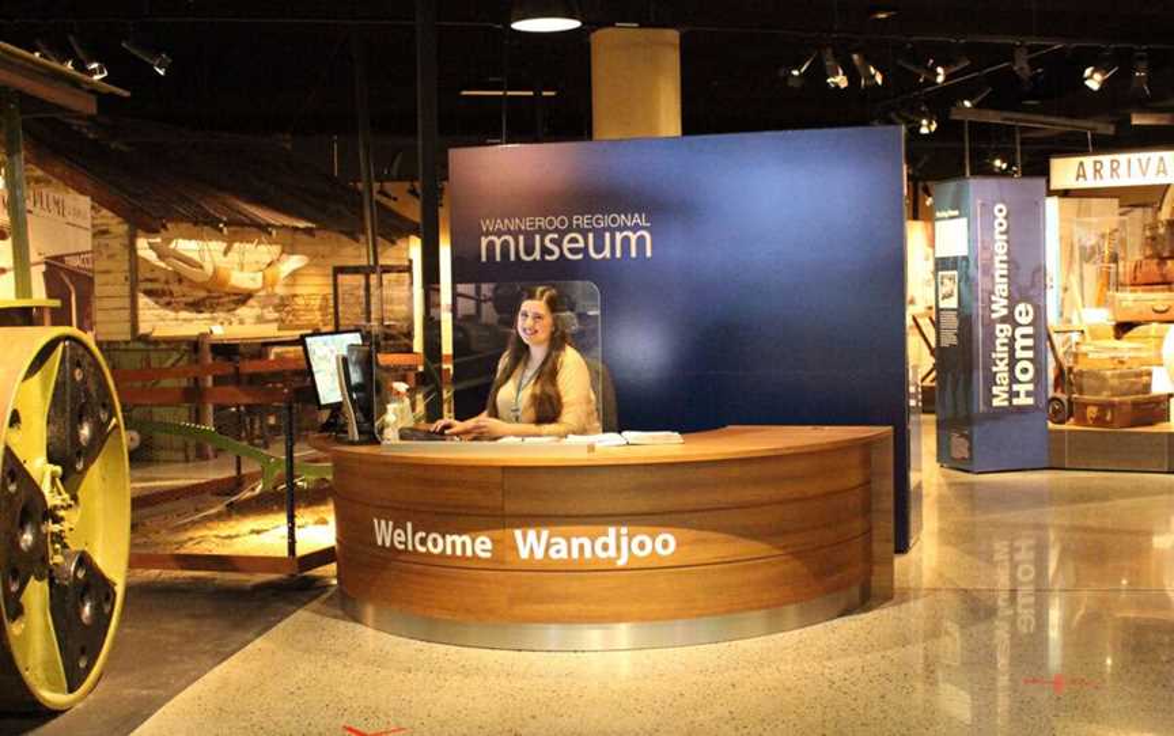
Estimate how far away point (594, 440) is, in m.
5.855
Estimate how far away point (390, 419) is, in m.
6.180
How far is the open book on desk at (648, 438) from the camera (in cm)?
603.1
